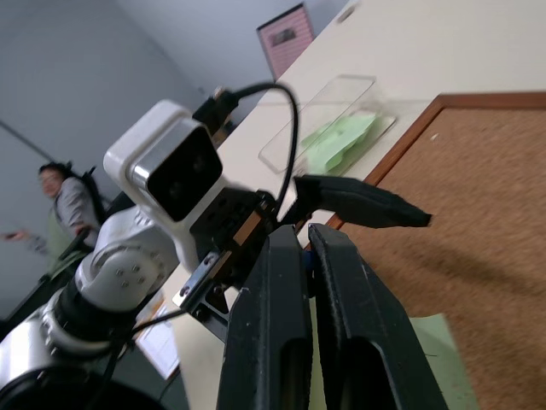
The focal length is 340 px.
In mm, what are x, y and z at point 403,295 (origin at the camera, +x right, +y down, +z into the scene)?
(88, 60, 219)

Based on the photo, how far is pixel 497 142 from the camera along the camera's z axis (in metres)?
0.25

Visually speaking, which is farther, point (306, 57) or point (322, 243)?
point (306, 57)

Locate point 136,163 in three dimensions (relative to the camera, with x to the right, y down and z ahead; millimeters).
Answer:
(-60, -19, 153)

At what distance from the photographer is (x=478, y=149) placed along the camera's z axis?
0.839ft

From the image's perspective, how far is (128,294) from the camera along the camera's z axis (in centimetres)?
25.2

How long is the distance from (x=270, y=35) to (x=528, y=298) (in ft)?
3.40

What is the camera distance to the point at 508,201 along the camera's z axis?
213 millimetres

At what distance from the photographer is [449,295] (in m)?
0.20

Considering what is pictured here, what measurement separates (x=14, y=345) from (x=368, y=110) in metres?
0.39

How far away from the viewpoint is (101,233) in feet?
0.83

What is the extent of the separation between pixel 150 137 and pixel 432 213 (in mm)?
201

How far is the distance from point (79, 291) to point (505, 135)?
0.34 metres

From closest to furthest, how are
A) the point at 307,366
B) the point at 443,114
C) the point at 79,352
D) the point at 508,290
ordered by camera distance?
the point at 307,366, the point at 508,290, the point at 79,352, the point at 443,114

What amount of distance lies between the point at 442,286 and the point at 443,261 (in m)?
0.02

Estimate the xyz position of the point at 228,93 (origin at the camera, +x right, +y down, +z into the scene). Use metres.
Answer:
(-0.023, -0.061, 0.184)

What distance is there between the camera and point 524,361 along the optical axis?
0.16 meters

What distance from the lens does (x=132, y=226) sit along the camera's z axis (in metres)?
0.24

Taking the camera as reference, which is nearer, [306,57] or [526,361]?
[526,361]

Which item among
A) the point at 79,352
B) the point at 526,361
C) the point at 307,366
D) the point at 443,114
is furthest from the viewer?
the point at 443,114

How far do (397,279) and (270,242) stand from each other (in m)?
0.18

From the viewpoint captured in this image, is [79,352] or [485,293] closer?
[485,293]

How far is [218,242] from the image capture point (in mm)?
174
